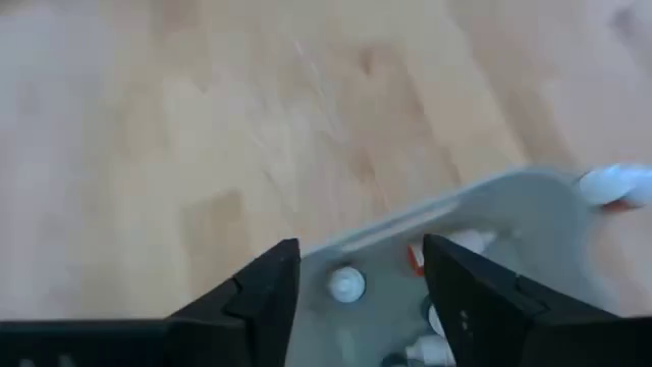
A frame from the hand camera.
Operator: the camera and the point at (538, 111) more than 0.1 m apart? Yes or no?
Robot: yes
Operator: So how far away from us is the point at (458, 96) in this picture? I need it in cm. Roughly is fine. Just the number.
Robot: 22
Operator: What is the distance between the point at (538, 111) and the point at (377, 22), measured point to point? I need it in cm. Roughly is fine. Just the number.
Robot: 13
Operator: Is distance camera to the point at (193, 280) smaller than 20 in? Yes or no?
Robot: yes
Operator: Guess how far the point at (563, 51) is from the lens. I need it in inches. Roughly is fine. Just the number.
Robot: 8
